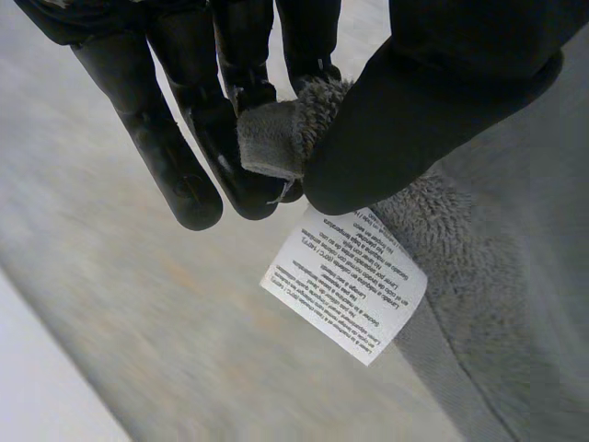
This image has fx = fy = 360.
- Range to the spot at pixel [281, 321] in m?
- 0.568m
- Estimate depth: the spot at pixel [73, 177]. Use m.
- 0.674m
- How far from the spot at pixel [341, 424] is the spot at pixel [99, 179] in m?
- 0.589m
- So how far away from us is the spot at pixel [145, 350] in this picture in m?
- 0.578m
